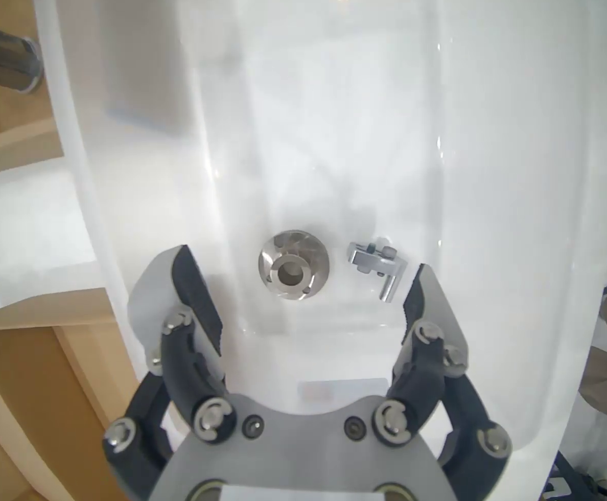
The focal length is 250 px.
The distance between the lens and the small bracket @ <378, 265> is 18.0 centimetres.
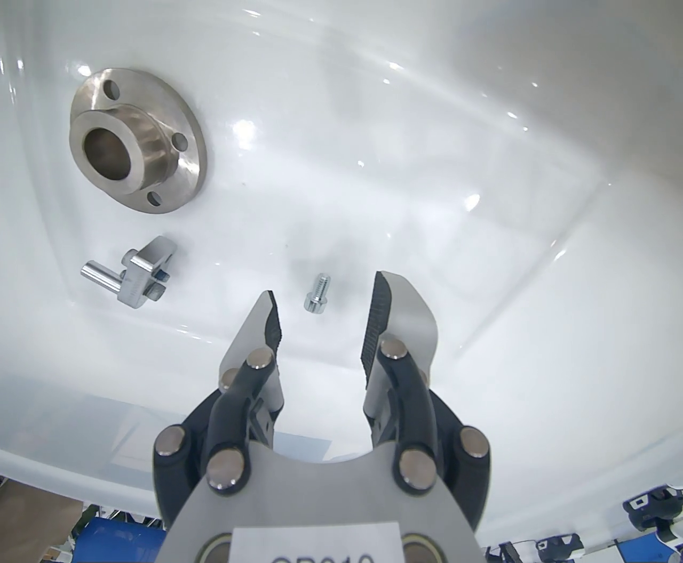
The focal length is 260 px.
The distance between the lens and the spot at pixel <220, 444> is 6.1 centimetres.
